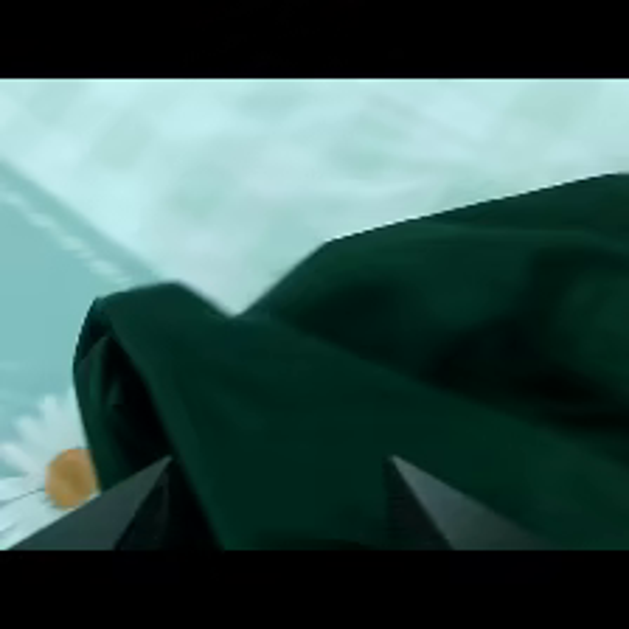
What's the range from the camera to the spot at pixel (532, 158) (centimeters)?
The spot at pixel (532, 158) sits about 36.7 centimeters away.
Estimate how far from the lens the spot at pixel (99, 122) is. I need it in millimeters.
Somewhere near 465 millimeters.
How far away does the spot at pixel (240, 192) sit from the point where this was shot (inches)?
It's 16.5 inches away.
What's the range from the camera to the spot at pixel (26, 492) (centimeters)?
I'd estimate 41.5 centimeters.
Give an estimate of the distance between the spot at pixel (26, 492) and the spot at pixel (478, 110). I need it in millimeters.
That's roughly 367 millimeters.
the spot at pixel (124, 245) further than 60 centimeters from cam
no
